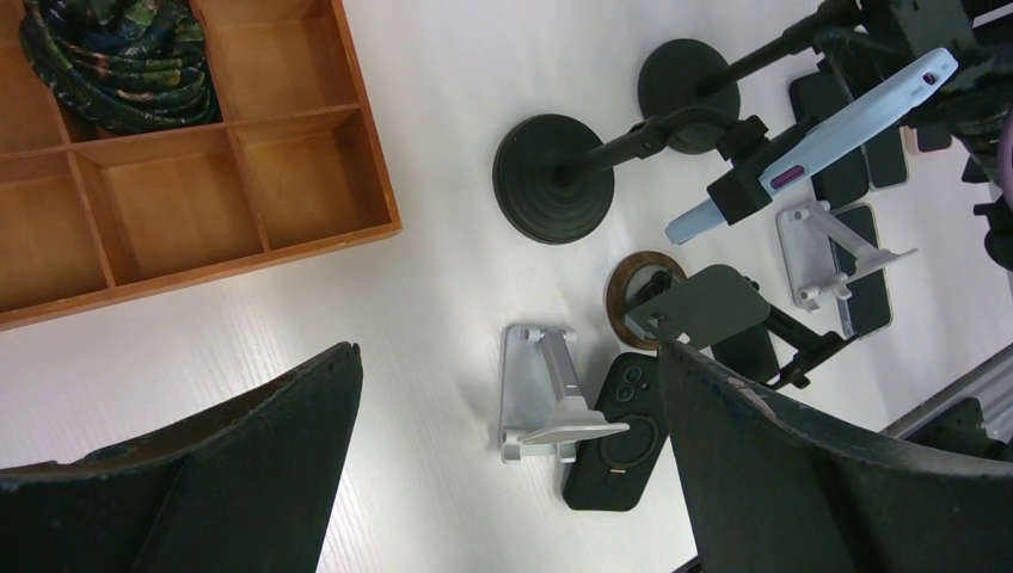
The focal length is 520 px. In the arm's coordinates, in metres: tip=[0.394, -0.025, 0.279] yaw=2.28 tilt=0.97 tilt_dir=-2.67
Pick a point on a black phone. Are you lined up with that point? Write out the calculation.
Black phone: at (613, 466)
Spot straight below the gripper: (395, 328)
Offset right in the image: about 0.181 m
Offset up in the image: about -0.120 m
Image right, in the arm's axes = (cos(yaw), sin(yaw)) = (cos(2.28), sin(2.28)) = (-0.651, 0.759)
Image up, in the arm's axes = (-sin(yaw), cos(yaw)) = (-0.759, -0.651)
Move = offset right * image right + offset up * image up = 0.181 * (-0.651, 0.759) + (-0.120) * (-0.759, -0.651) = (-0.027, 0.215) m
Goal = tip + move = (0.394, -0.025) + (-0.027, 0.215) = (0.367, 0.190) m
Distance to move = sqrt((-0.027)^2 + 0.215^2) = 0.217 m
Lined up (within 0.02 m)? 0.217 >= 0.02, so no
